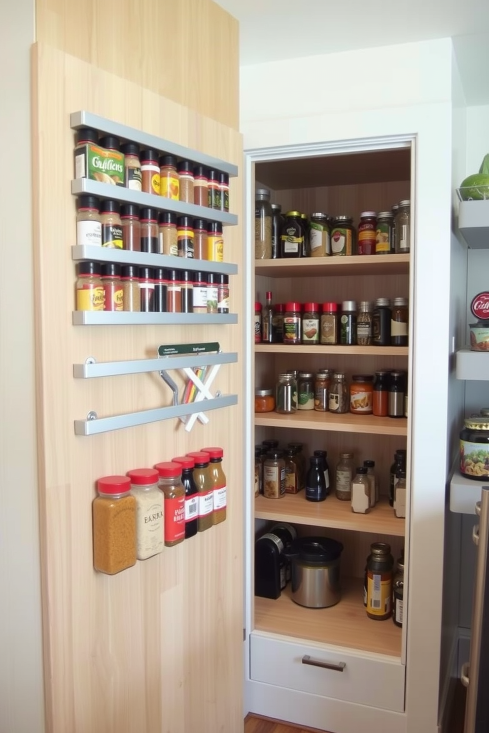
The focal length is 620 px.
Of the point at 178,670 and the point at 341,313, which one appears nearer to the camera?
the point at 178,670

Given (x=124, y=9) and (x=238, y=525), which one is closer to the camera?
(x=124, y=9)

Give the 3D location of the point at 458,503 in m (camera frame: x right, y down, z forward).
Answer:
(0.61, 0.39, 1.78)

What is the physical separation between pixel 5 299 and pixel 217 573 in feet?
2.78

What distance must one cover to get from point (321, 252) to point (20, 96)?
1372mm

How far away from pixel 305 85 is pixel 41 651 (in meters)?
1.67

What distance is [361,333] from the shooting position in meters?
2.30

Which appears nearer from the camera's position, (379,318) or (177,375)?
(177,375)

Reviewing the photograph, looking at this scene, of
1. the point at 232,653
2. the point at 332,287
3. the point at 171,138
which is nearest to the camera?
the point at 171,138

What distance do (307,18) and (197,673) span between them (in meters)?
1.68

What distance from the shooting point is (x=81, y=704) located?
1.17 metres

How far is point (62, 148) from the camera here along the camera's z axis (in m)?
1.10

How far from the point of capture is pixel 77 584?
3.80 ft

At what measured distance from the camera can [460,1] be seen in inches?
61.1

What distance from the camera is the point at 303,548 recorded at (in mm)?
2369

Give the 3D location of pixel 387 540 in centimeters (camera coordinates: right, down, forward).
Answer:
(58, 71, 255)

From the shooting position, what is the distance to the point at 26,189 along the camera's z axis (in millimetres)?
1096

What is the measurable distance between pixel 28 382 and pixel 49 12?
0.65 meters

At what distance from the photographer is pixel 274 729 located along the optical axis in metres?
2.08

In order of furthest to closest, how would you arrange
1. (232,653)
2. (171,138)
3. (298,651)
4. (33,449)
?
(298,651) > (232,653) > (171,138) > (33,449)

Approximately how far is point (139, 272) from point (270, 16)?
869mm

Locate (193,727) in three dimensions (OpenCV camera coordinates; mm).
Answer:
(-120, 859, 1483)

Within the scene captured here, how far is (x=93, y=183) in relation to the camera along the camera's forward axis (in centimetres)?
110
